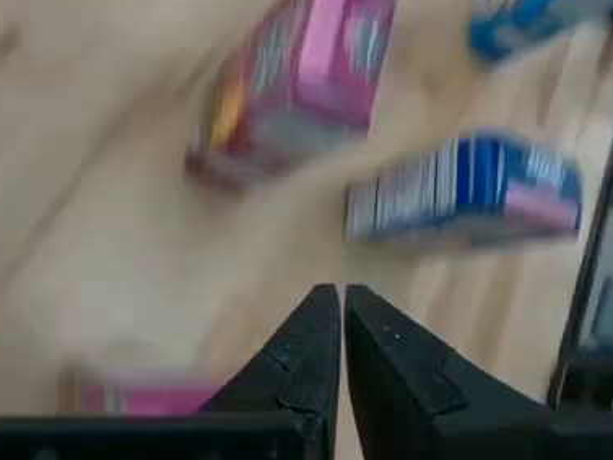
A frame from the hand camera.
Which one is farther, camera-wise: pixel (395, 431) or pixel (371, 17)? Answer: pixel (371, 17)
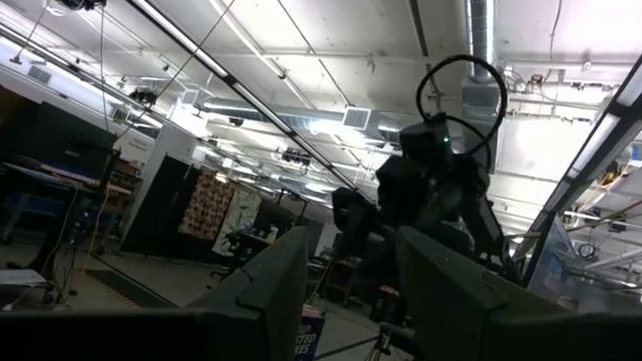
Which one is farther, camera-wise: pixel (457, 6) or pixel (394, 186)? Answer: pixel (457, 6)
